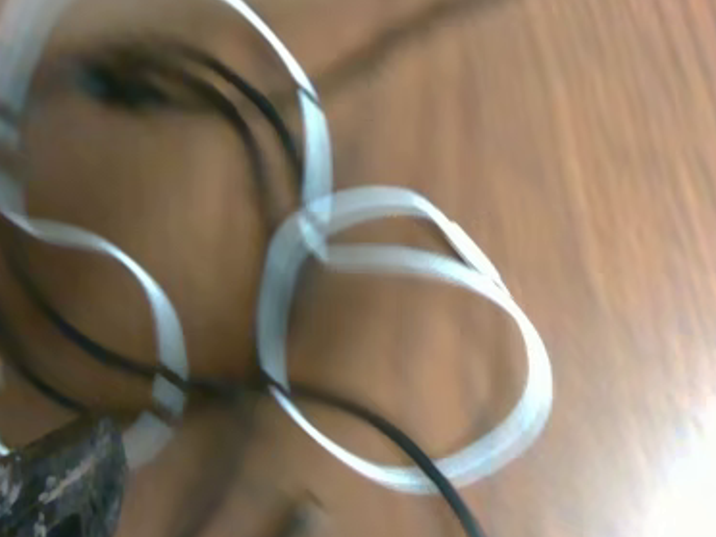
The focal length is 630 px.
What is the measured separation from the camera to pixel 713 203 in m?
0.228

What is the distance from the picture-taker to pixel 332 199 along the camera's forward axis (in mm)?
263

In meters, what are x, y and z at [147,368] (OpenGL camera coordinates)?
(-0.086, -0.041, -0.271)

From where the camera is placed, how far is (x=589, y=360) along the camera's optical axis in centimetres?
23.0

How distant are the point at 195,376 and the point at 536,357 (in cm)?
13.8

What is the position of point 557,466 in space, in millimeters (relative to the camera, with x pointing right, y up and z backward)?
(74, -74, -227)

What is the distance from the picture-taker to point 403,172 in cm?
25.8

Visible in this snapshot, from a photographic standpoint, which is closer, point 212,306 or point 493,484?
point 493,484

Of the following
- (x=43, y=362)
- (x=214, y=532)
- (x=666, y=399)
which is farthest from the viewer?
(x=43, y=362)

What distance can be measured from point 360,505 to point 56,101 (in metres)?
0.227

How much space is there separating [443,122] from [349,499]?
0.155 meters

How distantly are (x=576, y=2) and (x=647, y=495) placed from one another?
198 millimetres

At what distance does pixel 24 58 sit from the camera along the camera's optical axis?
1.013ft

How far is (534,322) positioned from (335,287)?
8.1cm

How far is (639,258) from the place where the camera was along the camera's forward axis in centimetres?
23.1

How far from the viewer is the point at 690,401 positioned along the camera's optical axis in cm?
21.8

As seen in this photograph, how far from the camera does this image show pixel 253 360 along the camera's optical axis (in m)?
0.261

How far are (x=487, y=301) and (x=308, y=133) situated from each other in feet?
0.343

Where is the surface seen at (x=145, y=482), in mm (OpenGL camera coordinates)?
(-84, -86, -264)

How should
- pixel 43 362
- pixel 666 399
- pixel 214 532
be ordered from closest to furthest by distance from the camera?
pixel 666 399
pixel 214 532
pixel 43 362

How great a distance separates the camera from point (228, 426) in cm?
25.9

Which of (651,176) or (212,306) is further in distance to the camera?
(212,306)

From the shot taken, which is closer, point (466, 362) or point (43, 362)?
point (466, 362)
